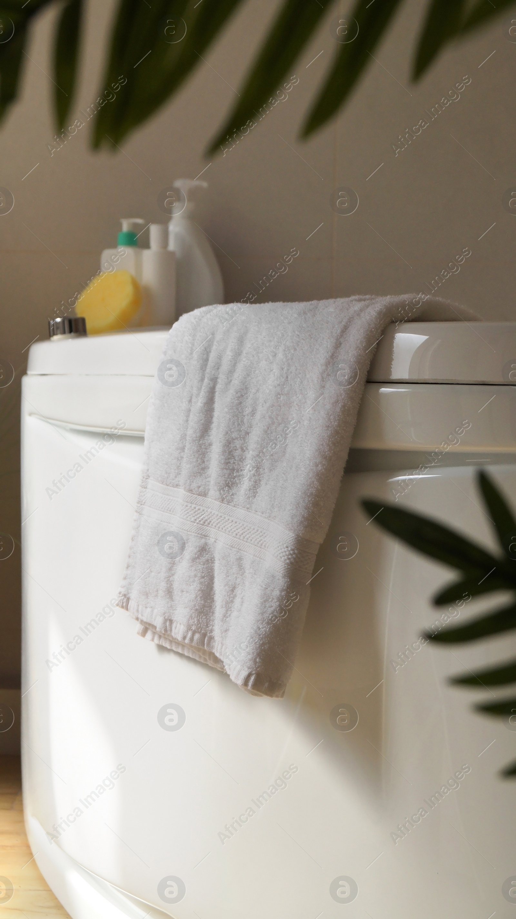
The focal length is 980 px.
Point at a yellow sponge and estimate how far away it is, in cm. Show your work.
Location: (109, 301)
Edge pixels: (86, 324), (135, 277)
Apparent span = sqrt((135 - 86)^2 + (324 - 277)^2) = 68 px
Physical span: about 9.6 cm
Depth = focal length * physical span / apparent span = 980 * 9.6 / 68 = 138.4 cm
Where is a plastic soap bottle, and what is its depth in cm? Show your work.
Location: (192, 255)
Edge pixels: (181, 178), (199, 305)
Apparent span = sqrt((199 - 181)^2 + (305 - 178)^2) = 128 px
Physical span: about 19.5 cm
Depth = focal length * physical span / apparent span = 980 * 19.5 / 128 = 149.3 cm
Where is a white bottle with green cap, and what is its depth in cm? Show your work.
Location: (125, 250)
Edge pixels: (119, 270), (133, 217)
Apparent span = sqrt((133 - 119)^2 + (270 - 217)^2) = 55 px
Physical span: about 8.2 cm
Depth = focal length * physical span / apparent span = 980 * 8.2 / 55 = 146.1 cm
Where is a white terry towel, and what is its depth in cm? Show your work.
Location: (248, 474)
Edge pixels: (190, 656), (303, 303)
Apparent span = sqrt((303 - 190)^2 + (656 - 303)^2) = 371 px
Physical span: about 33.0 cm
Depth = focal length * physical span / apparent span = 980 * 33.0 / 371 = 87.2 cm
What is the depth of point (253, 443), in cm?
86.2
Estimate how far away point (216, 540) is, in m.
0.888
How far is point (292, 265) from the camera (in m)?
1.582
